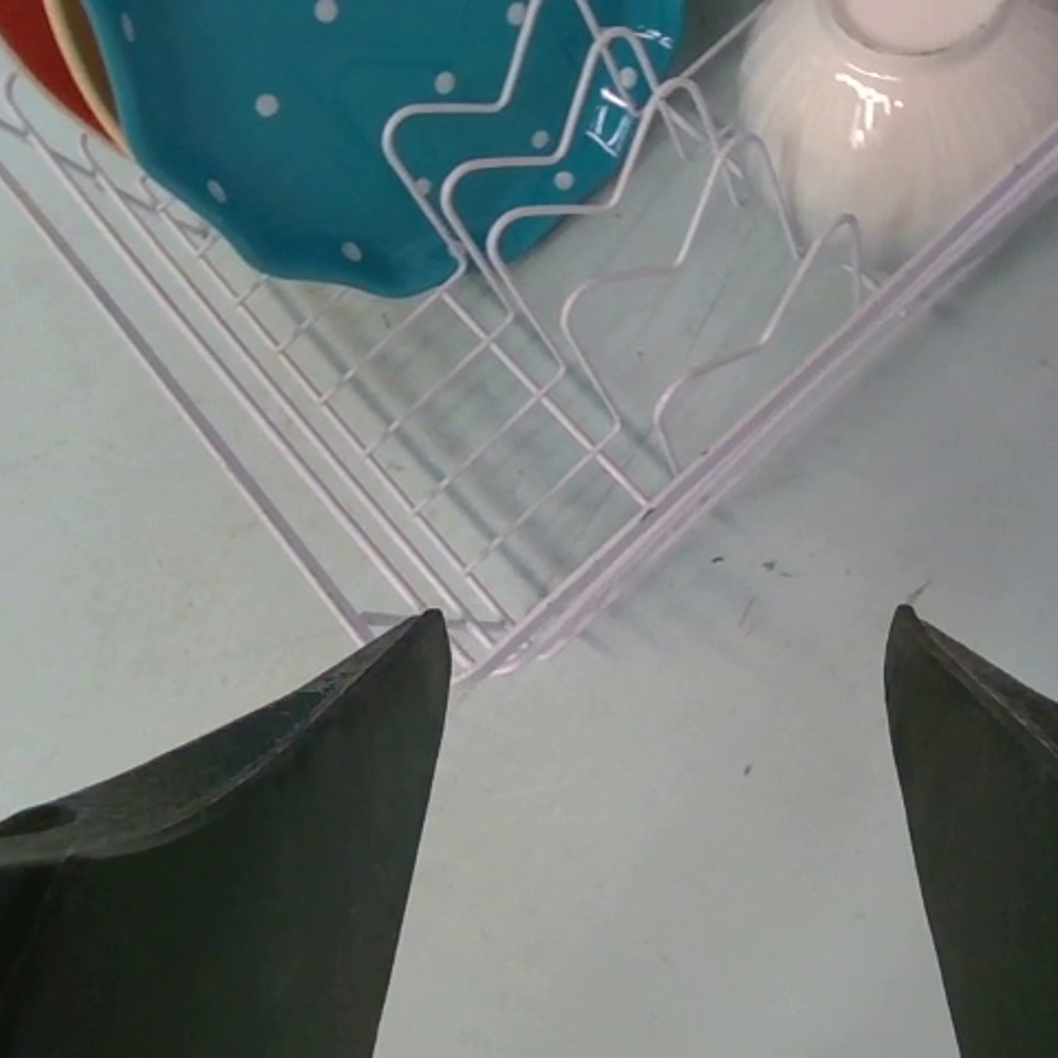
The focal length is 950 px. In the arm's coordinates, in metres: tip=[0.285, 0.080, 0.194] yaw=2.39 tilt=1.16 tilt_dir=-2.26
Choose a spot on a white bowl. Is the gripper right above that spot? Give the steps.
White bowl: at (902, 89)
Spot straight below the gripper: (744, 719)
Error right in the image ≈ 0.056 m
Error up in the image ≈ 0.176 m
Image right, in the arm's axes = (cos(yaw), sin(yaw)) = (cos(2.39), sin(2.39)) = (-0.731, 0.683)
Image up, in the arm's axes = (-sin(yaw), cos(yaw)) = (-0.683, -0.731)
Move = error right × image right + error up × image up = 0.056 × (-0.731, 0.683) + 0.176 × (-0.683, -0.731) = (-0.161, -0.090) m
Target = tip + move = (0.285, 0.080) + (-0.161, -0.090) = (0.124, -0.010) m
Length of the move = √((-0.161)² + (-0.090)²) = 0.184 m
Lined up (within 0.02 m)? 0.184 ≥ 0.02, so no
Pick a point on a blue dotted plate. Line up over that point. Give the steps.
Blue dotted plate: at (258, 82)
Spot straight below the gripper: (744, 719)
Error right in the image ≈ -0.132 m
Error up in the image ≈ 0.178 m
Image right, in the arm's axes = (cos(yaw), sin(yaw)) = (cos(2.39), sin(2.39)) = (-0.731, 0.683)
Image up, in the arm's axes = (-sin(yaw), cos(yaw)) = (-0.683, -0.731)
Move = error right × image right + error up × image up = -0.132 × (-0.731, 0.683) + 0.178 × (-0.683, -0.731) = (-0.025, -0.220) m
Target = tip + move = (0.285, 0.080) + (-0.025, -0.220) = (0.260, -0.140) m
Length of the move = √((-0.025)² + (-0.220)²) = 0.221 m
Lined up before the move (within 0.02 m)? 0.221 ≥ 0.02, so no
